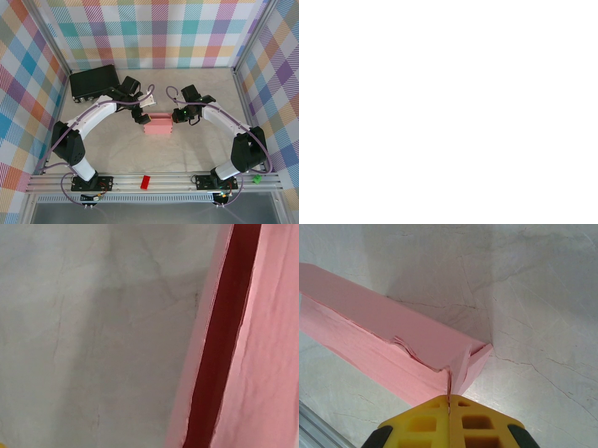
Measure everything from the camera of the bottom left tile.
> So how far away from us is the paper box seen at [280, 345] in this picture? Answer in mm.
Estimated at 151 mm.
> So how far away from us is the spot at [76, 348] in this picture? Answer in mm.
Estimated at 275 mm.
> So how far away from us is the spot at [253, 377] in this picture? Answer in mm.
Estimated at 150 mm.
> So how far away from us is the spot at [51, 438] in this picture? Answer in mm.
Estimated at 266 mm.
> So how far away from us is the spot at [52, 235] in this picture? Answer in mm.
Estimated at 297 mm.
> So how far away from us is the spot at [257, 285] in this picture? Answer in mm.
Estimated at 155 mm.
